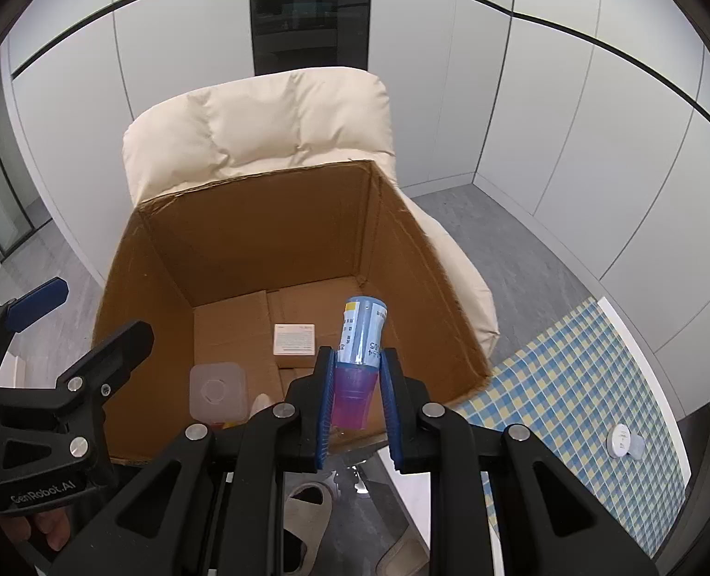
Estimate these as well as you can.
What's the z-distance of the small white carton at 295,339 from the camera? 13.6in
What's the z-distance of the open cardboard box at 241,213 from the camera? 12.4in
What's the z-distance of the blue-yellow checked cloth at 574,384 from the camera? 12.6in
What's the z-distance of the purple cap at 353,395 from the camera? 4.3in
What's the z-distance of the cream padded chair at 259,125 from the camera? 16.9in
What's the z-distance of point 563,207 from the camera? 39.6in
